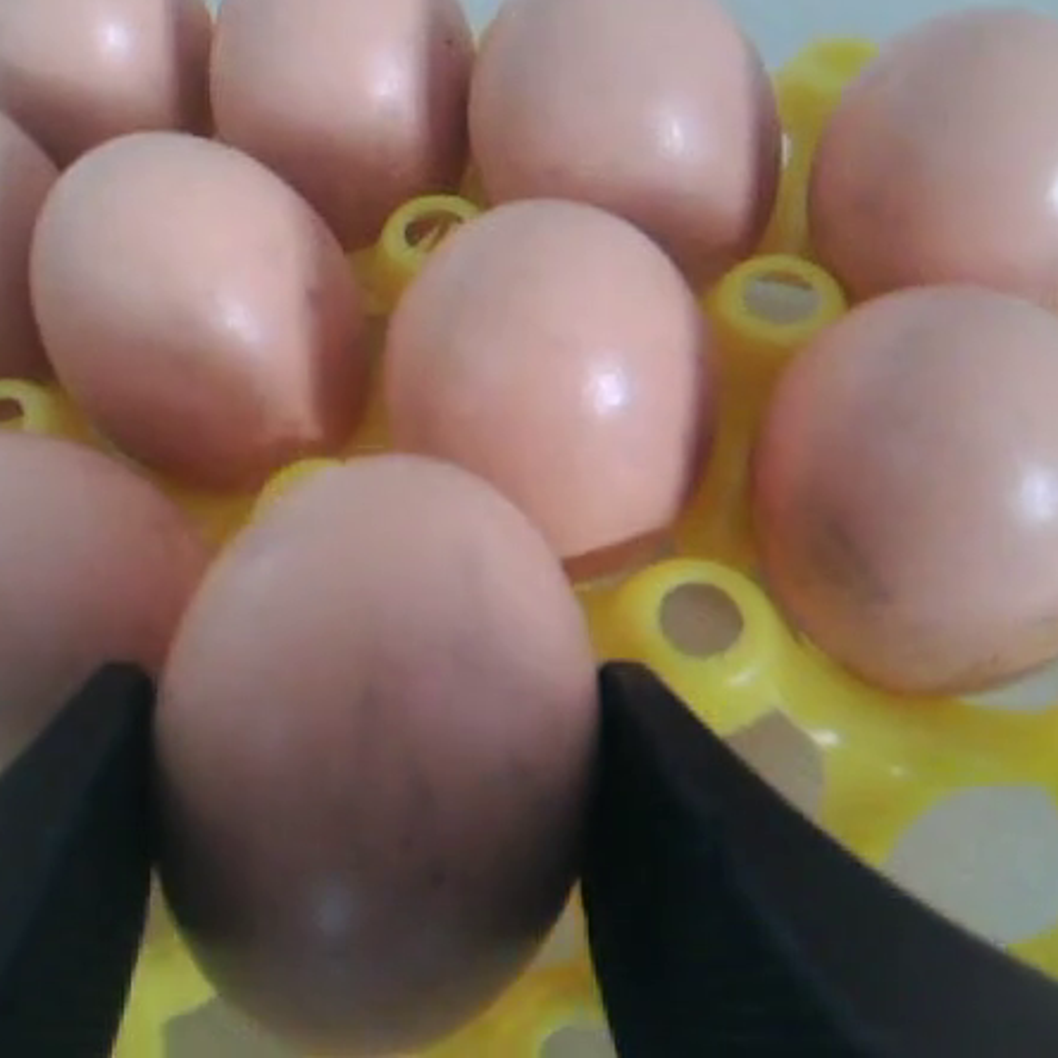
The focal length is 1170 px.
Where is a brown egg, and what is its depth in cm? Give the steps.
Pixel: (375, 713)
Edge pixels: (158, 755), (592, 755)
Apparent size = 592 - 158 = 434 px
Actual size: about 3.8 cm
Depth = focal length * actual size / apparent size = 1170 * 3.8 / 434 = 10.2 cm
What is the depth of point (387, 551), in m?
0.105
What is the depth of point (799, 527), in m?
0.134
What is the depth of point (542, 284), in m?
0.142
